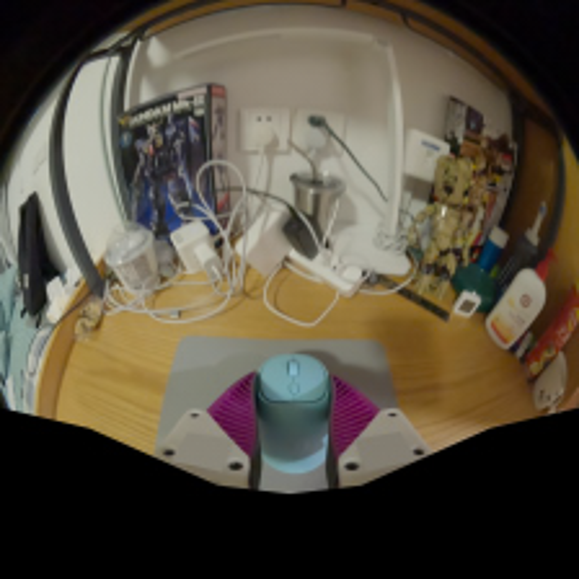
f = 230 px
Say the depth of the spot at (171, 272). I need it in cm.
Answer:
roughly 35.0 cm
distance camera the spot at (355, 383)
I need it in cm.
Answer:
roughly 23.6 cm
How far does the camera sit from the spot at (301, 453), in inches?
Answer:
roughly 5.2 in
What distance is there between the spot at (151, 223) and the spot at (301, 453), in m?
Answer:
roughly 0.439 m
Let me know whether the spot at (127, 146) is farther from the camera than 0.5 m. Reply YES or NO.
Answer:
NO
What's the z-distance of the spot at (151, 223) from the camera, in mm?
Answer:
roughly 366 mm
